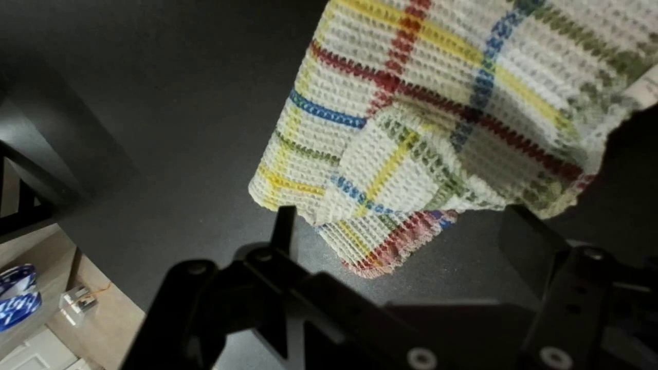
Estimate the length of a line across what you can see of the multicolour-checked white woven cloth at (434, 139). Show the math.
Physical span ≈ 16.4 cm
Edge pixels: (270, 139), (606, 139)
Span in the image = 606 - 270 = 336 px
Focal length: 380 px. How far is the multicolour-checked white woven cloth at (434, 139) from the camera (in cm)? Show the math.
Depth = focal length × physical span / span in the image = 380 × 16.4 / 336 = 18.5 cm
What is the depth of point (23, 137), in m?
0.484
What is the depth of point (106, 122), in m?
0.366
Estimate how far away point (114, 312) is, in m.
2.625
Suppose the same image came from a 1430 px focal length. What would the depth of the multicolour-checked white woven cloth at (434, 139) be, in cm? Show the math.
Depth = focal length × physical span / span in the image = 1430 × 16.4 / 336 = 69.8 cm
